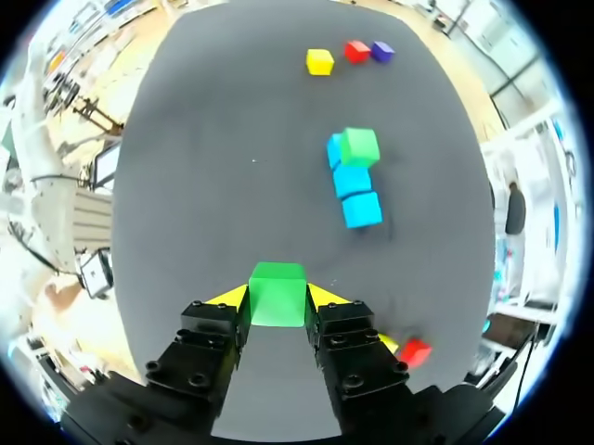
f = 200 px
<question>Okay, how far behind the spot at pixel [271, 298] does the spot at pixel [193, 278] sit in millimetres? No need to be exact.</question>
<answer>~106 millimetres.</answer>
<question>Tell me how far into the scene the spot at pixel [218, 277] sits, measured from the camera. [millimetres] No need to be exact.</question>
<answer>~201 millimetres.</answer>
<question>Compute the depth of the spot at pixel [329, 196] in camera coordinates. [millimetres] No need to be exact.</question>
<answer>~212 millimetres.</answer>
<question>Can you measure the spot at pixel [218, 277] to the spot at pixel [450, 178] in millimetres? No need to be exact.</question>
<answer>~355 millimetres.</answer>
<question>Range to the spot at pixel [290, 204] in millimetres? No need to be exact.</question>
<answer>~211 millimetres.</answer>
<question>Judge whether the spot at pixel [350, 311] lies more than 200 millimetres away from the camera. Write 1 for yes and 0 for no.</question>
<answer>0</answer>
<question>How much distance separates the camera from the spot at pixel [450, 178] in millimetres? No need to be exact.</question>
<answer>~219 millimetres.</answer>
